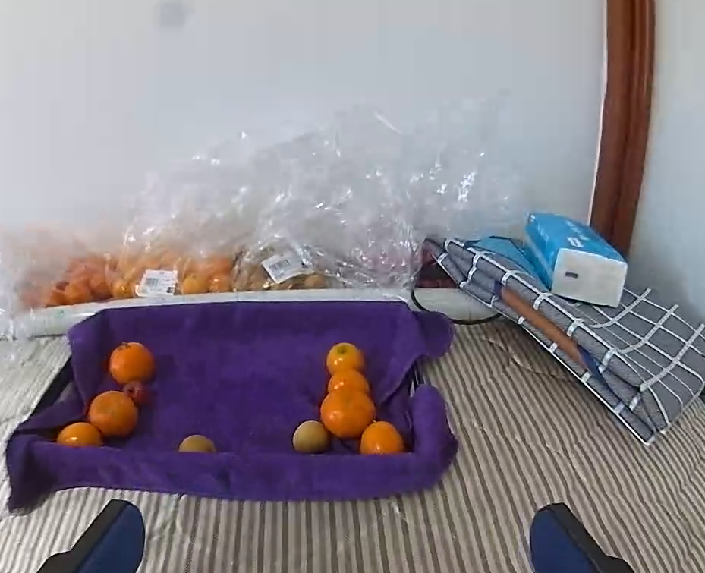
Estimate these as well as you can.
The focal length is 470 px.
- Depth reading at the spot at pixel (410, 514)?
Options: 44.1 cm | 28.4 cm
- 28.4 cm
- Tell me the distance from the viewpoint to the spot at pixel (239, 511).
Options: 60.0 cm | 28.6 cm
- 28.6 cm
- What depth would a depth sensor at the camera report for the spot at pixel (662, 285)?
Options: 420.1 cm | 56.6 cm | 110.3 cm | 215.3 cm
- 56.6 cm
